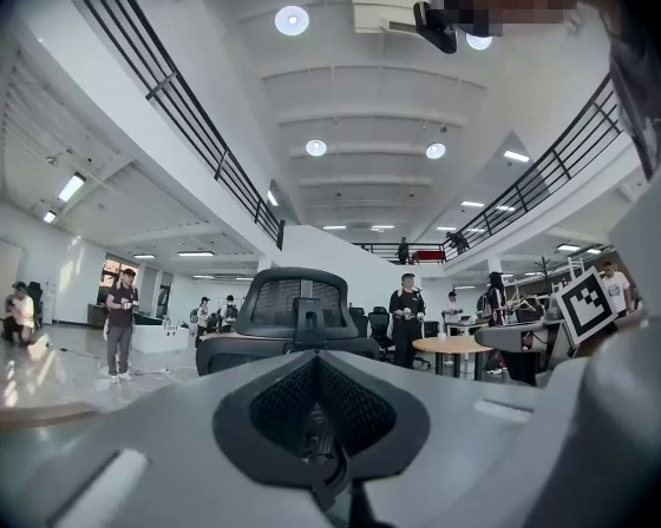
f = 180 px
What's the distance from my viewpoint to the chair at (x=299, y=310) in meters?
About 0.38 m.

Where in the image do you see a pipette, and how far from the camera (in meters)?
I can't spot any pipette.

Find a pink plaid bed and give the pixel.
No pink plaid bed in view, so I can't say.

